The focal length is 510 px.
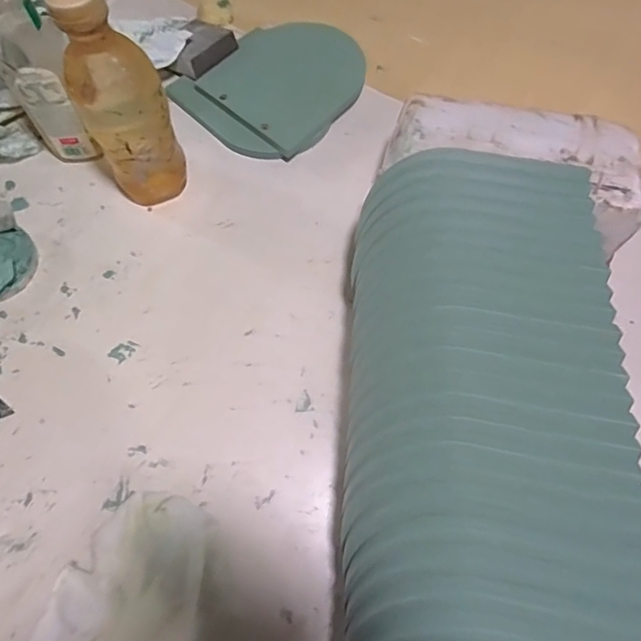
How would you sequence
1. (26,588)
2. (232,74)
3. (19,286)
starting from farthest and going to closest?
(232,74) → (19,286) → (26,588)

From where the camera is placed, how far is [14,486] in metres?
0.424

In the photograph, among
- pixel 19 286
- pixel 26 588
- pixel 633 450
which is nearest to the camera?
pixel 633 450

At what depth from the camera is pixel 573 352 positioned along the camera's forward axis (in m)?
0.345

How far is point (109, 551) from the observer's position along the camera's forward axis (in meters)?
0.383

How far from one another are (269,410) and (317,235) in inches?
7.27

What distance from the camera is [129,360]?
0.468 meters

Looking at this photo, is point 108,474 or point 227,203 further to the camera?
point 227,203

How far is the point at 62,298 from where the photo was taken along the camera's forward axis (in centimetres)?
49.1

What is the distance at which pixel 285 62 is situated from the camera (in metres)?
0.568

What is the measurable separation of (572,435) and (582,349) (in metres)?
0.059

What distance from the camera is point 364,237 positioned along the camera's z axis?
420 mm

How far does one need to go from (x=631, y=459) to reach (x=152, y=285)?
16.27 inches

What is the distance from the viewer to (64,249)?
20.21 inches

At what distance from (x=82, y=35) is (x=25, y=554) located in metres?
0.398

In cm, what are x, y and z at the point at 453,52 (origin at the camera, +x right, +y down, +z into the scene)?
(17.4, -35.3, 66.1)

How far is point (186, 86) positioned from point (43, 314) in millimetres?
303

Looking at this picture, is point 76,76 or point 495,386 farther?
point 76,76

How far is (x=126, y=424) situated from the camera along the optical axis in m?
0.445

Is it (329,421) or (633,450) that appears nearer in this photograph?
(633,450)

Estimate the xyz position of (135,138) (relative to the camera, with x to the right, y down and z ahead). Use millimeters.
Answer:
(-163, -160, 443)

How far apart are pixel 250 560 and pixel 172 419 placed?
0.430 feet

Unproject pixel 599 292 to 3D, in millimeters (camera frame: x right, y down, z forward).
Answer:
(196, -20, 362)
